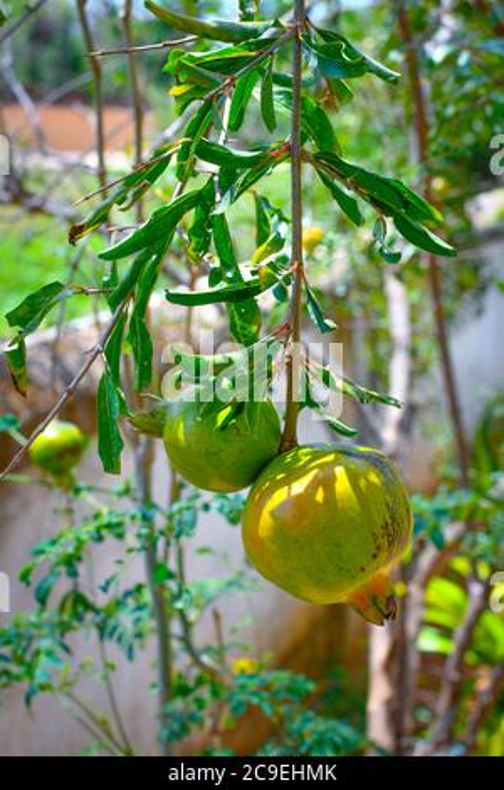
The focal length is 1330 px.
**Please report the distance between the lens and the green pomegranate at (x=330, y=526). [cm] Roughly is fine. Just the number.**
62

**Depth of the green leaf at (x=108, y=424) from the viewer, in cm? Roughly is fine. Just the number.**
67

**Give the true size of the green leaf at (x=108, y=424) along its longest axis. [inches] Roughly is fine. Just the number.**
2

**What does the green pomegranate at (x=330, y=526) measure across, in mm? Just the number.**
79

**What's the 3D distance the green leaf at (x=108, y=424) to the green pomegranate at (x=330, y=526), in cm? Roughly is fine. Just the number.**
13

